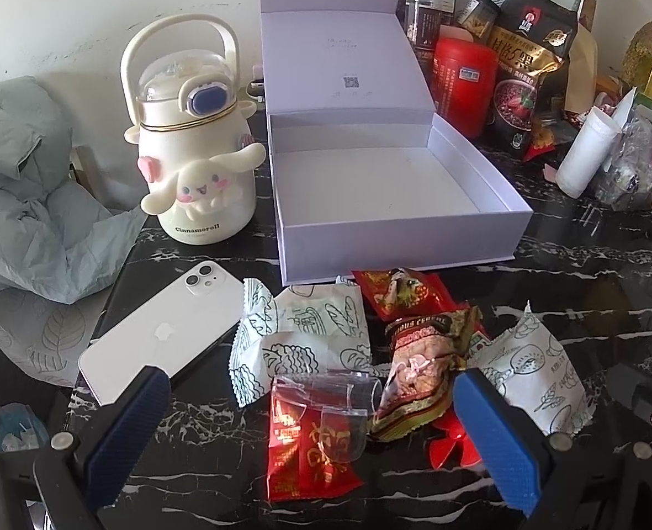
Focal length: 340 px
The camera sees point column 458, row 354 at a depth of 0.18 meters.
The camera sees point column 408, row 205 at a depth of 0.35 meters.
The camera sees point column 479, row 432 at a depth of 0.09 meters.
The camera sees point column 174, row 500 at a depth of 0.15 meters.
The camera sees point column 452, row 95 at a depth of 0.44 meters.
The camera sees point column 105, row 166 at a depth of 0.74 meters.
